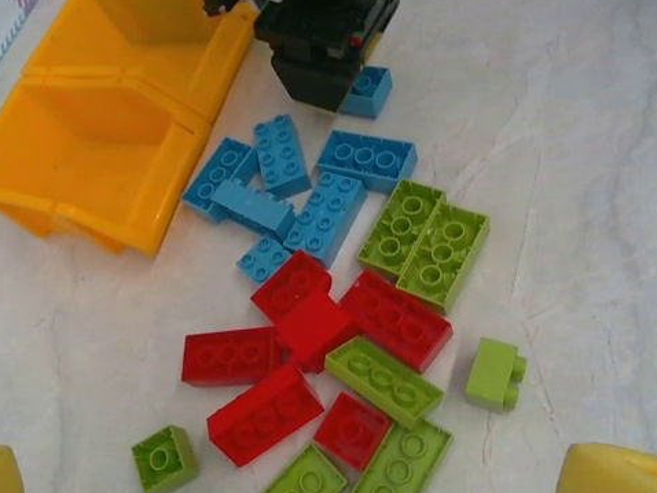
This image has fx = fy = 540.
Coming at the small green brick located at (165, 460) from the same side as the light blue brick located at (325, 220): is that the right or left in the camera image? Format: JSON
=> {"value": "right"}
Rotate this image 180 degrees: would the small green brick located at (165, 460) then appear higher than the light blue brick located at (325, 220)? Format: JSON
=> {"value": "yes"}
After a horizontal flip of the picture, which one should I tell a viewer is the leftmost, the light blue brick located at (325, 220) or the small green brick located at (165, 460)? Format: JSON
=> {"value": "the light blue brick"}
